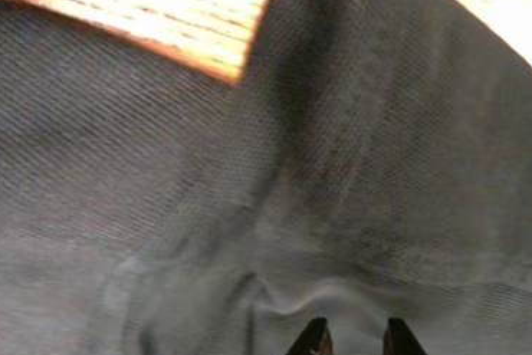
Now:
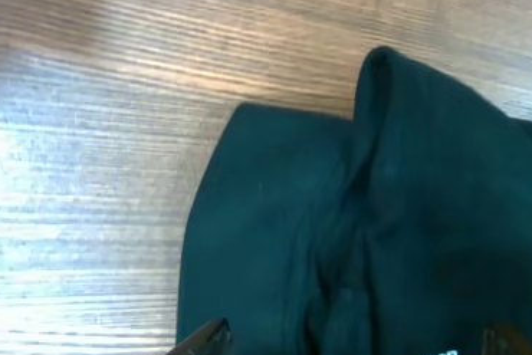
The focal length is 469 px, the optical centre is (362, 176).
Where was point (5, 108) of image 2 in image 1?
out of view
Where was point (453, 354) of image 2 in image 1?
out of view
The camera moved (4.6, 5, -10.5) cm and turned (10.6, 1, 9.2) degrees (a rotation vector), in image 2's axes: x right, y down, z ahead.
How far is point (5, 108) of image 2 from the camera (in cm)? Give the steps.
Same point in image 1: out of view, so can't triangulate
Estimated depth ≈ 20.0 cm
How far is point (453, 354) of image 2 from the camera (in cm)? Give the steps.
Same point in image 1: out of view, so can't triangulate
Estimated depth ≈ 27.2 cm
